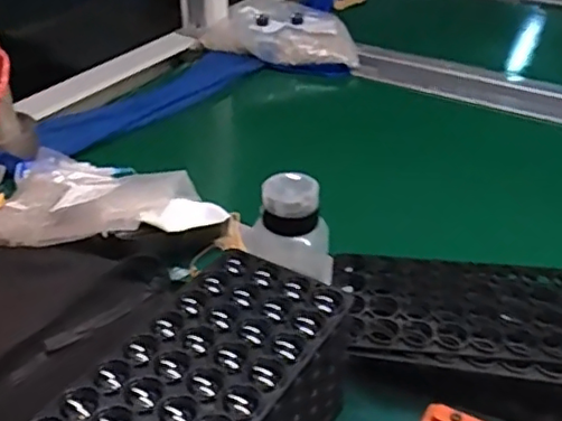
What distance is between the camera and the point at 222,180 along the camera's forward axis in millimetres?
1147

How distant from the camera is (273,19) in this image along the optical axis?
103.8 centimetres

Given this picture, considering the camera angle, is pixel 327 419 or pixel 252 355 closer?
pixel 252 355

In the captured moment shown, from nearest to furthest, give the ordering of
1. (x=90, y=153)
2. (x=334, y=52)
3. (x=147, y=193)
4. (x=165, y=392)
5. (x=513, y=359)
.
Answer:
(x=165, y=392), (x=513, y=359), (x=147, y=193), (x=90, y=153), (x=334, y=52)

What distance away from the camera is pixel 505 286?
49.6cm

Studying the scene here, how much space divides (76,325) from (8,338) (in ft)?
0.159

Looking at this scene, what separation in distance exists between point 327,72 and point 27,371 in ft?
2.114

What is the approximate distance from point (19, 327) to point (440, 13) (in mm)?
1191

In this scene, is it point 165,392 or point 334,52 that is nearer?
point 165,392

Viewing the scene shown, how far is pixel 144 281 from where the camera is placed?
522 mm

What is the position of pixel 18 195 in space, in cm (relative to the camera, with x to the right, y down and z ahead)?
(-26.0, -1.5, 65.5)

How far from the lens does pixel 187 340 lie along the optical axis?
38.6cm

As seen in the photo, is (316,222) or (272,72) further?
(272,72)

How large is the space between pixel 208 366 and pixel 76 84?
2.190 feet

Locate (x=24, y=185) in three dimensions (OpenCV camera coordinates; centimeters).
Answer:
(-26.1, -2.6, 67.2)

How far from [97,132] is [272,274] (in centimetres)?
44.0

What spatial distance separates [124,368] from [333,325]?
0.407 feet

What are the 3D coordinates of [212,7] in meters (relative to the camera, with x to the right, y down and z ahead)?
(-0.116, -0.342, 1.112)

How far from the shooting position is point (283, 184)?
51.5 cm

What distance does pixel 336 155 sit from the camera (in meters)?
1.032

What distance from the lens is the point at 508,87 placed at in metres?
0.996

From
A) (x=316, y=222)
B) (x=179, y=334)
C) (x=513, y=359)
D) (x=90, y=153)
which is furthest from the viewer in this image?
(x=90, y=153)

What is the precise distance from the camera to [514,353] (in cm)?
44.5
